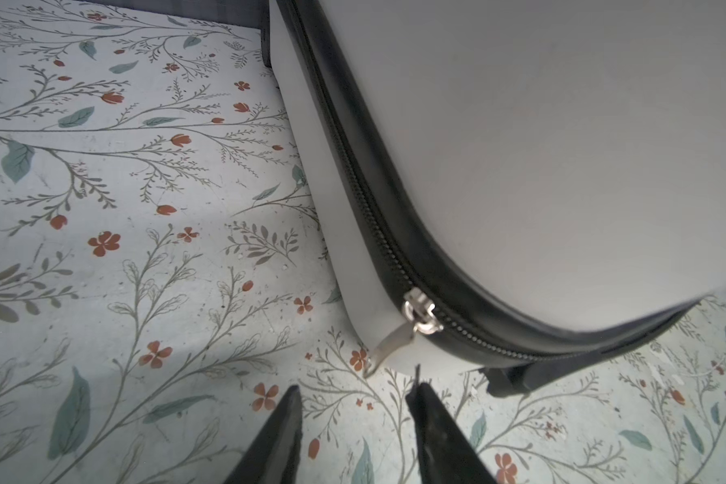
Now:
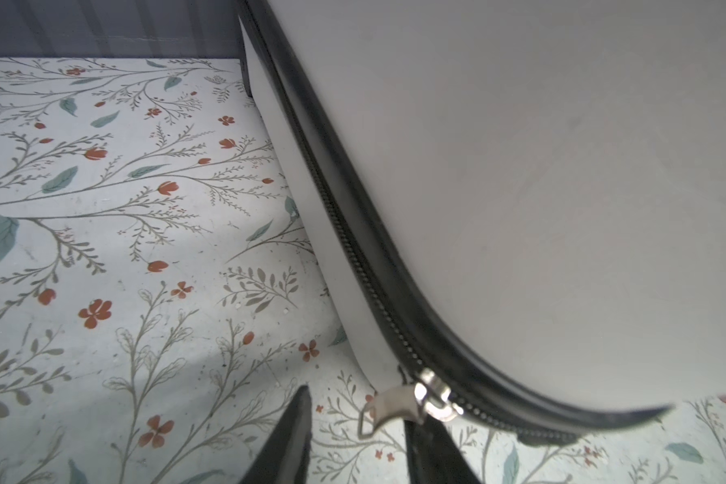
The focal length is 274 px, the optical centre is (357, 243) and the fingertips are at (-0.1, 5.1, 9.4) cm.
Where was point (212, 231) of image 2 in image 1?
[220, 186]
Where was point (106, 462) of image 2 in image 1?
[107, 374]
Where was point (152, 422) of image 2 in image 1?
[152, 346]
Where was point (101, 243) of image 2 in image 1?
[113, 181]
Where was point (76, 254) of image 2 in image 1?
[89, 188]
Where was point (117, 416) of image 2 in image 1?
[119, 336]
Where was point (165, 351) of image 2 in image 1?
[168, 286]
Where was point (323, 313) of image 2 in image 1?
[320, 274]
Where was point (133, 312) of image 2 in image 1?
[140, 248]
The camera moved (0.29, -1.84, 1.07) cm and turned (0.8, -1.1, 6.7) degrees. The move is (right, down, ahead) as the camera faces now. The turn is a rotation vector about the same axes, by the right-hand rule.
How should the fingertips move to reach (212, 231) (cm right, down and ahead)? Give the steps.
Match in image 1: (220, 186)
Lens distortion: small, but non-square pixels can throw off triangulation
Depth ~ 21.3 cm
Right of the camera = (x - centre x) * depth / focal length = (212 - 357) * 21.3 / 274 = -11.3 cm
Down from the camera = (y - centre y) * depth / focal length = (231 - 243) * 21.3 / 274 = -0.9 cm
Offset = (right, down, depth) - fingertips = (-11.3, -0.9, 21.3) - (-0.1, 5.1, 9.4) = (-11.2, -6.0, 11.9) cm
Between the fingers? no
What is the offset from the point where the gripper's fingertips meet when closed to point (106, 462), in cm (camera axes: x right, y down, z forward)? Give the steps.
Match in image 1: (107, 374)
Lens distortion: small, but non-square pixels can throw off triangulation
Depth ~ 12.8 cm
Right of the camera ~ -11.8 cm
Down from the camera ~ 9.6 cm
Offset = (right, down, depth) - fingertips = (-11.8, 9.6, 12.8) - (-0.1, 5.1, 9.4) = (-11.7, 4.5, 3.4) cm
Between the fingers? no
